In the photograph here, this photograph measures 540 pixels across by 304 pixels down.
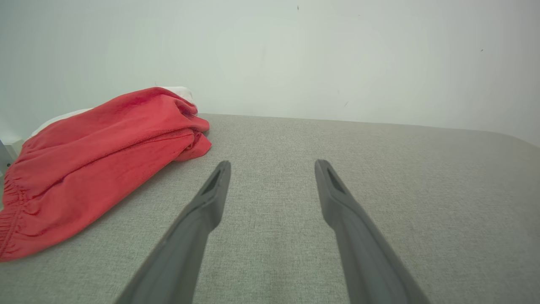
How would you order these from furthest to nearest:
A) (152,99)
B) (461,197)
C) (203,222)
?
(152,99)
(461,197)
(203,222)

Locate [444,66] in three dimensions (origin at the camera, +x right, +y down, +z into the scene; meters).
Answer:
(0.538, -0.297, 0.610)

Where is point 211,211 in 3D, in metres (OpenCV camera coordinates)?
(-0.024, 0.020, 0.083)

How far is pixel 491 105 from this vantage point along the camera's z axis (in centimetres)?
66.4

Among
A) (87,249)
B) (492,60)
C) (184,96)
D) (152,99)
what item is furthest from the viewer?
(492,60)

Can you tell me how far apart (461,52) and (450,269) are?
712 millimetres

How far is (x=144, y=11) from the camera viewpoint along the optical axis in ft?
1.805

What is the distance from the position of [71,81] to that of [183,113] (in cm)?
61.1

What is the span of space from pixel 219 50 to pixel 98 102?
18.07 inches

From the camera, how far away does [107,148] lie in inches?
8.94

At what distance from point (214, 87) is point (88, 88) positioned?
1.404 feet

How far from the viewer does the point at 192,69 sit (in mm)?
626

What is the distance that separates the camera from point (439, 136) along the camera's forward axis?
0.445 metres

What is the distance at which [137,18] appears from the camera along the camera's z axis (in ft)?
1.831

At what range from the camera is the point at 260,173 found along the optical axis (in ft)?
0.956

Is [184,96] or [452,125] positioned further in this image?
[452,125]

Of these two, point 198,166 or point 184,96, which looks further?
point 184,96

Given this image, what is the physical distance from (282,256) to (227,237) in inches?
2.37

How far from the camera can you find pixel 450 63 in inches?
23.86

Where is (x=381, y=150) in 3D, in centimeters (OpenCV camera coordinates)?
(19.7, -2.0, 36.2)

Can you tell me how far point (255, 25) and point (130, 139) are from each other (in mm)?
501

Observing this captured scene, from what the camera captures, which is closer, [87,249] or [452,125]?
[87,249]

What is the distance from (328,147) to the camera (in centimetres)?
36.0
